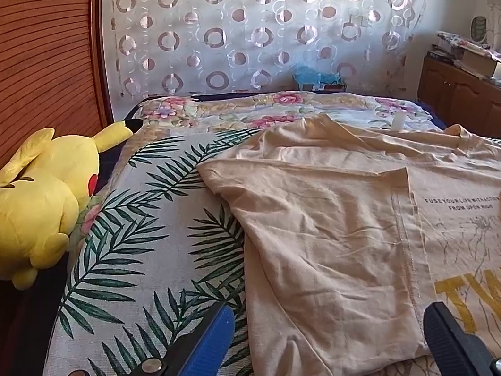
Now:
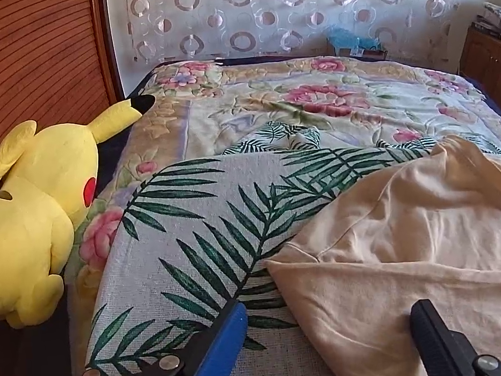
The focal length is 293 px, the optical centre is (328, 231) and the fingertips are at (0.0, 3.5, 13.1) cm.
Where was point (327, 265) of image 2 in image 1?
[221, 159]
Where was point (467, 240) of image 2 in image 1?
[309, 159]
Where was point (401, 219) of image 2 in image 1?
[270, 151]
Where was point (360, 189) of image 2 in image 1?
[250, 140]
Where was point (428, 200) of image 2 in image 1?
[288, 142]
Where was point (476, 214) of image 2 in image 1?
[321, 149]
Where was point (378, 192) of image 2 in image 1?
[257, 139]
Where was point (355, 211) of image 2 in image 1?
[245, 147]
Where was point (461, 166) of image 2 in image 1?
[316, 127]
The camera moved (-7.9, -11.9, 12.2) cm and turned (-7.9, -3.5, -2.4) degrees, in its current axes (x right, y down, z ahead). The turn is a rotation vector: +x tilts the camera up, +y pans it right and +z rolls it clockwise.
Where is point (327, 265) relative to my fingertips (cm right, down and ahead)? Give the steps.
Same point in image 1: (221, 159)
Lens distortion: small
Without the rotation = (221, 159) rotated by (7.9, 3.5, 2.4) degrees = (241, 112)
Disparity in y = 112 − 265 = -153 px
Pixels from centre = 112 − 231 = -119 px
Depth = (focal length × move down − pixels from centre × move ahead) / disparity = (293 × (-11.9) − (-119) × 12.2) / (-153) = (-3486.7 − (-1451.8)) / (-153) = -2034.9 / (-153) = 13.3 cm
Right of the camera = (x − centre x) × depth / focal length = (327 − 328) × 13.3 / 293 = 0.0 cm
Down from the camera = (y − centre y) × depth / focal length = (265 − 231) × 13.3 / 293 = 1.5 cm
From the fingertips = (right, down, depth) − fingertips = (0.0, 1.5, 13.3) − (0.0, 3.5, 13.1) = (0.0, -2.0, 0.2) cm
Between the fingers? maybe
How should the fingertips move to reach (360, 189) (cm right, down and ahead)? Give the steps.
Same point in image 1: (250, 140)
Lens distortion: too large to triangulate
Depth ≈ 16.5 cm
Right of the camera = (x − centre x) × depth / focal length = (360 − 328) × 16.5 / 293 = 1.8 cm
Down from the camera = (y − centre y) × depth / focal length = (189 − 231) × 16.5 / 293 = -2.4 cm
From the fingertips = (right, down, depth) − fingertips = (1.8, -2.4, 16.5) − (0.0, 3.5, 13.1) = (1.8, -5.9, 3.4) cm
Between the fingers? no
